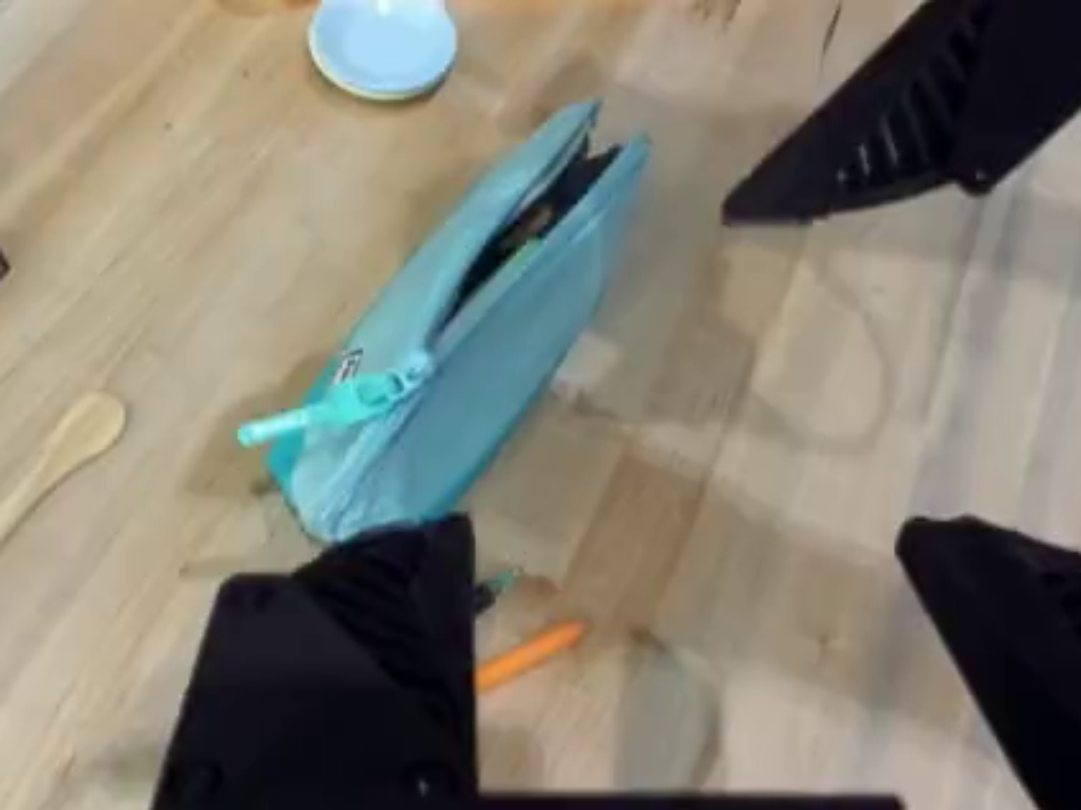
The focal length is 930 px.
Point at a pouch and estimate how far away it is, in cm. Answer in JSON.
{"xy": [474, 323], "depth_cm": 35.6}
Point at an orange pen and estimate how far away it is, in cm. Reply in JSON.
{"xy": [527, 657], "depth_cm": 39.6}
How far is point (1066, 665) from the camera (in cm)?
16.4
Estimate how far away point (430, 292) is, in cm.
35.8
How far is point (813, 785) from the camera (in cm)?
39.9
